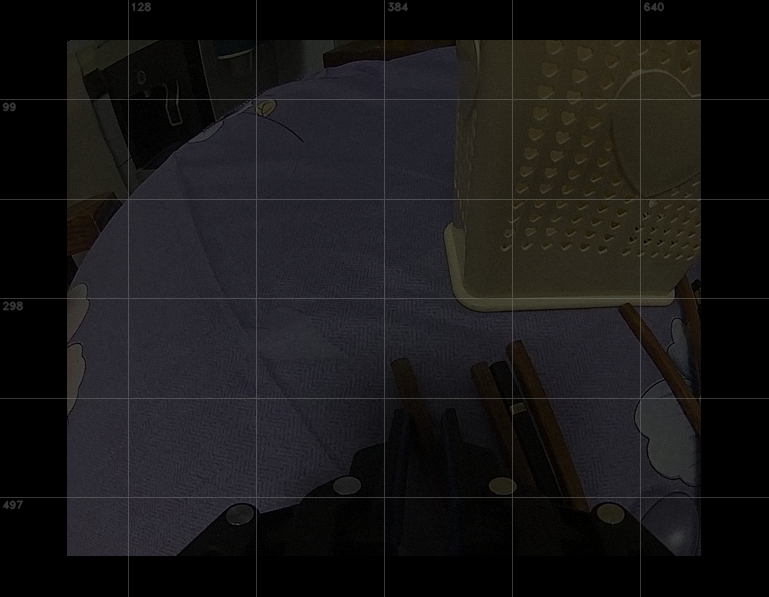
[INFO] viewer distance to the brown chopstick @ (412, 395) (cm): 13.1
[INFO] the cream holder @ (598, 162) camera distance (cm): 9.5
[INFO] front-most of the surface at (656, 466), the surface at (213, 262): surface at (656, 466)
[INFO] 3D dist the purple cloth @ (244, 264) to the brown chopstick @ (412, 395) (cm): 12.1
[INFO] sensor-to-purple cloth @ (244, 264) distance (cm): 18.8
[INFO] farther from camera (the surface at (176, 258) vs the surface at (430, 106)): surface at (430, 106)
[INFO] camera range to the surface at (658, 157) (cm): 8.6
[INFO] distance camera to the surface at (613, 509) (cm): 5.5
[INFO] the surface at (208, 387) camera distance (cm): 14.1
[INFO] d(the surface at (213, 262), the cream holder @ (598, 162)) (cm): 19.8
